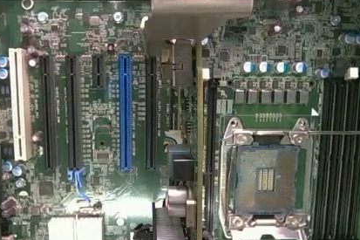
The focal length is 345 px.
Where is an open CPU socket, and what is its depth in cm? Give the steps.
Position in the image: (266, 174)
Opposite edges: (264, 236), (266, 130)
Size in pixels = √((266 − 264)² + (236 − 130)²) = 106 px
True size ≈ 8.7 cm
Distance = focal length × true size ÷ size in pixels = 345 × 8.7 ÷ 106 = 28.3 cm
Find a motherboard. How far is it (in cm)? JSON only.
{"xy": [94, 210], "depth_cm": 28.5}
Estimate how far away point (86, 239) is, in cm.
28.5
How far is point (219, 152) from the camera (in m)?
0.281
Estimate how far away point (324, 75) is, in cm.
26.7
